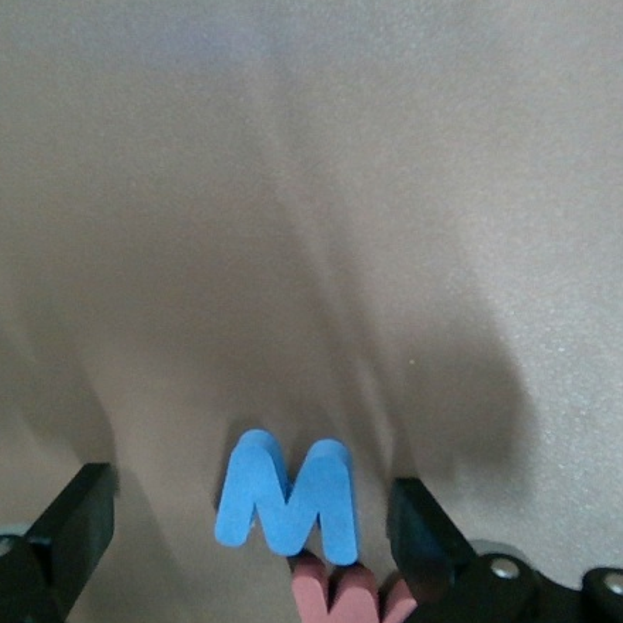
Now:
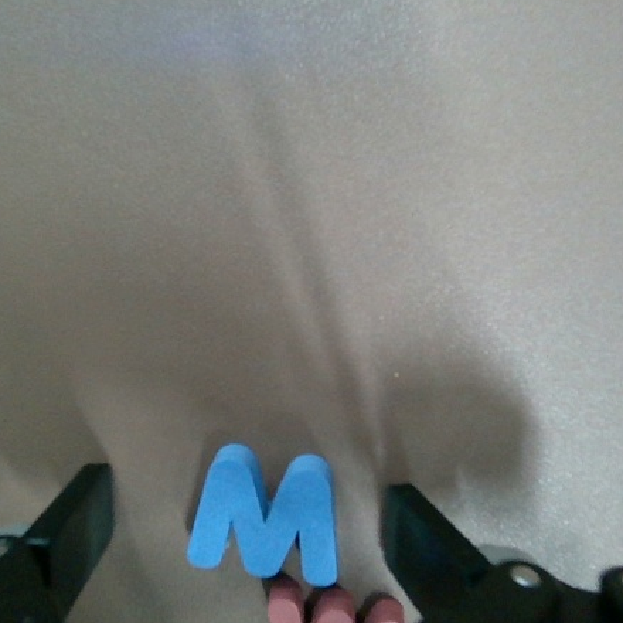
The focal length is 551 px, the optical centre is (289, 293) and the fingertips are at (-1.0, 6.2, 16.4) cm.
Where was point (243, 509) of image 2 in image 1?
[265, 492]
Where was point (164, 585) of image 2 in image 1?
[195, 561]
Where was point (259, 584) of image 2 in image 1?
[285, 561]
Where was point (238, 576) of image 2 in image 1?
[264, 554]
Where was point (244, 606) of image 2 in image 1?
[271, 582]
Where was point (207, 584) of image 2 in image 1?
[235, 560]
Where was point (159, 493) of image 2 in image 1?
[187, 475]
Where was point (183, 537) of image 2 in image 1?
[211, 516]
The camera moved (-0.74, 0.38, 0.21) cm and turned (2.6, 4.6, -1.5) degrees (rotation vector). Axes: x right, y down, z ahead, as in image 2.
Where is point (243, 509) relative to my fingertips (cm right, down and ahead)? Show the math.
Match in image 1: (265, 492)
Lens distortion: small
Corrected for the turn = (265, 492) rotated by (-2.6, -4.6, 1.5) degrees = (214, 521)
Shift in x = 214 − 243 = -29 px
Pixels from centre = 214 − 289 = -75 px
Depth = (focal length × move right − pixels from centre × move ahead) ÷ shift = (551 × (-0.74) − (-75) × 0.21) ÷ (-29) = (-407.74 − (-15.75)) ÷ (-29) = -391.99 ÷ (-29) = 13.5 cm
Right of the camera = (x − centre x) × depth ÷ focal length = (243 − 289) × 13.5 ÷ 551 = -1.1 cm
Down from the camera = (y − centre y) × depth ÷ focal length = (509 − 293) × 13.5 ÷ 551 = 5.3 cm
From the fingertips = (right, down, depth) − fingertips = (-1.1, 5.3, 13.5) − (-1.0, 6.2, 16.4) = (-0.1, -0.9, -2.9) cm
Between the fingers? maybe
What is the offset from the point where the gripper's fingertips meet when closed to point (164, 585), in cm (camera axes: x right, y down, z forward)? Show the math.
Match in image 1: (195, 561)
Lens distortion: small
Corrected for the turn = (195, 561) rotated by (-2.6, -4.6, 1.5) degrees = (138, 595)
Shift in x = 138 − 164 = -26 px
Pixels from centre = 138 − 289 = -151 px
Depth = (focal length × move right − pixels from centre × move ahead) ÷ shift = (551 × (-0.74) − (-151) × 0.21) ÷ (-26) = (-407.74 − (-31.71)) ÷ (-26) = -376.03 ÷ (-26) = 14.5 cm
Right of the camera = (x − centre x) × depth ÷ focal length = (164 − 289) × 14.5 ÷ 551 = -3.3 cm
Down from the camera = (y − centre y) × depth ÷ focal length = (585 − 293) × 14.5 ÷ 551 = 7.7 cm
From the fingertips = (right, down, depth) − fingertips = (-3.3, 7.7, 14.5) − (-1.0, 6.2, 16.4) = (-2.3, 1.5, -1.9) cm
Between the fingers? maybe
